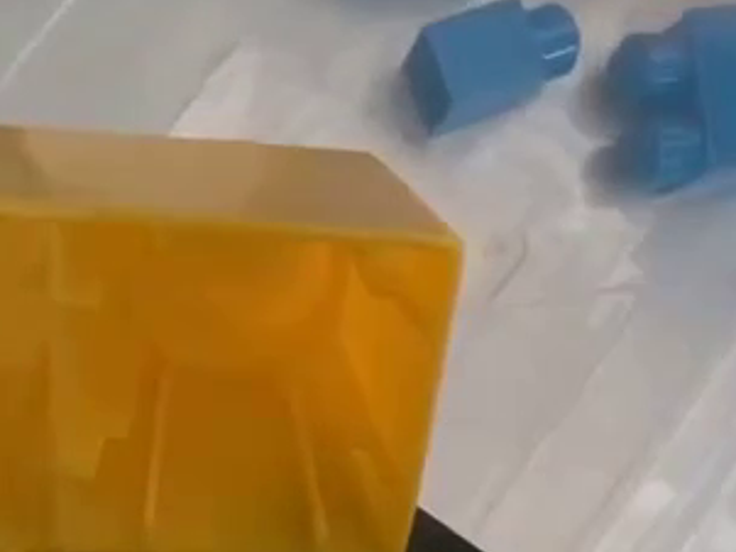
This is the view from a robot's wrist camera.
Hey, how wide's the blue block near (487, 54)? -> 3.7 cm
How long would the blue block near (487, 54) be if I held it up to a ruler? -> 6.4 cm
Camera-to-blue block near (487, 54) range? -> 28.5 cm
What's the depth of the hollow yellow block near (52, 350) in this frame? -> 7.2 cm
